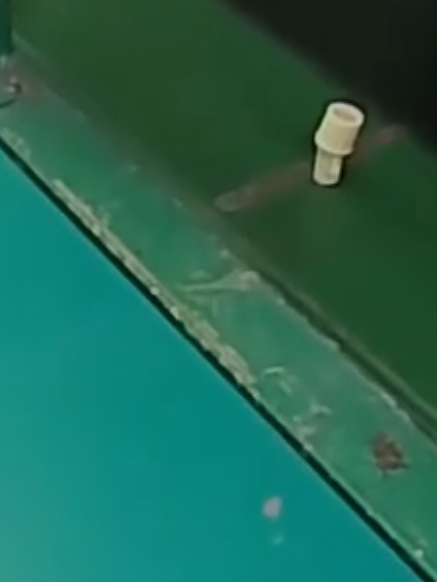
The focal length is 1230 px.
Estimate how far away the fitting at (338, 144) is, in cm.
64.9
